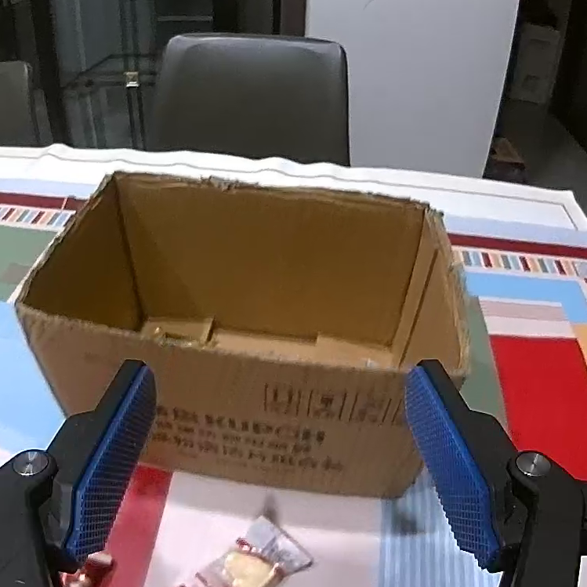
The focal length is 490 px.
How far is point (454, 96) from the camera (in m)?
1.297
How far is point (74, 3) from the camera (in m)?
1.381
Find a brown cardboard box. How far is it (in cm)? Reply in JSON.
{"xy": [280, 313], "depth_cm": 38.6}
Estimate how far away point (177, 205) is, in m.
0.340
